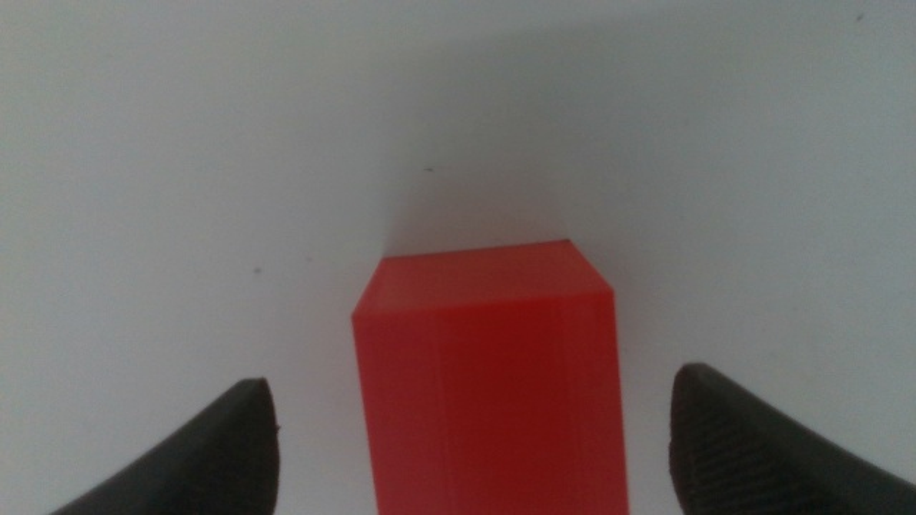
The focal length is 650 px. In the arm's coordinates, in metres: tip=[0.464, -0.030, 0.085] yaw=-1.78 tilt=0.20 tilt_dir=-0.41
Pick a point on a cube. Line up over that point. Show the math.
Cube: at (490, 375)
Going straight down, the gripper lands at: (474, 397)
Gap right in the picture ≈ 0.003 m
Gap up in the picture ≈ 0.004 m
Picture right, in the arm's axes = (cos(yaw), sin(yaw)) = (cos(-1.78), sin(-1.78)) = (-0.208, -0.978)
Picture up, in the arm's axes = (-sin(yaw), cos(yaw)) = (0.978, -0.208)
Move = gap right * picture right + gap up * picture up = 0.003 * (-0.208, -0.978) + 0.004 * (0.978, -0.208) = (0.003, -0.004) m
New position = tip + move = (0.464, -0.030) + (0.003, -0.004) = (0.467, -0.034) m
Distance to move = sqrt(0.003^2 + (-0.004)^2) = 0.005 m
Lined up already (within 0.02 m)? 0.005 < 0.02, so yes
